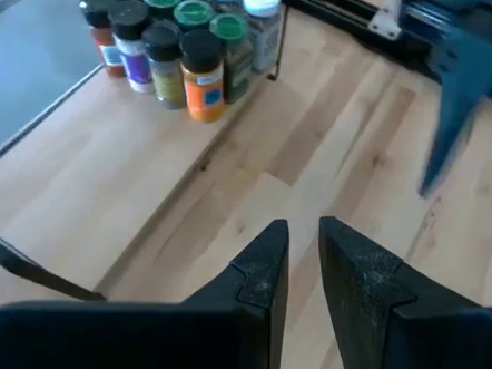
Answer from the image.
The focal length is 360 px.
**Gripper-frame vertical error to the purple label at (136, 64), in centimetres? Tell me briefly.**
Nudge it 2.8 cm up.

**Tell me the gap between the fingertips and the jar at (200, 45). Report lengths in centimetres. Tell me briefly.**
Around 32.5 cm to the jar at (200, 45).

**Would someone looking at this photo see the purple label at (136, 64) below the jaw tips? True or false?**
False.

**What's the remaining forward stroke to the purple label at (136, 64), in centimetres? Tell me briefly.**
Roughly 36.0 cm.

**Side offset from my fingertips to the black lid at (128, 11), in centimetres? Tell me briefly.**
About 16.5 cm to the left.

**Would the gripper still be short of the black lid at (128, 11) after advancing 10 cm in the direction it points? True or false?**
true

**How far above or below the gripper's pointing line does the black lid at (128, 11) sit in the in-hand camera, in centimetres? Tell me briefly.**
Target offset 8.6 cm up.

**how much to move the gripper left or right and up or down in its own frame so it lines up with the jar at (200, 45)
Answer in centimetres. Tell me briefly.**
You'd move 8.1 cm to the left and 5.0 cm up.

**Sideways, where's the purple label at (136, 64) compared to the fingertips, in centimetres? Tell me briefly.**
17.0 cm to the left or so.

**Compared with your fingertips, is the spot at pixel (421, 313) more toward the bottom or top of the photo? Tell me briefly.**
The spot at pixel (421, 313) is nearer the bottom of the photo than the fingertips.

